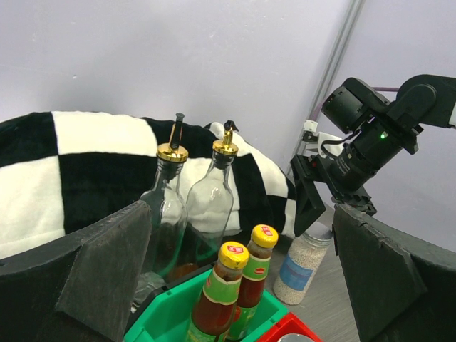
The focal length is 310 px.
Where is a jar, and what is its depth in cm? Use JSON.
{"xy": [308, 247], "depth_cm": 50.0}
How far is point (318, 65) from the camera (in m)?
0.955
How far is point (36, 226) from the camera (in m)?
0.406
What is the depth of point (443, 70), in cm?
72.9
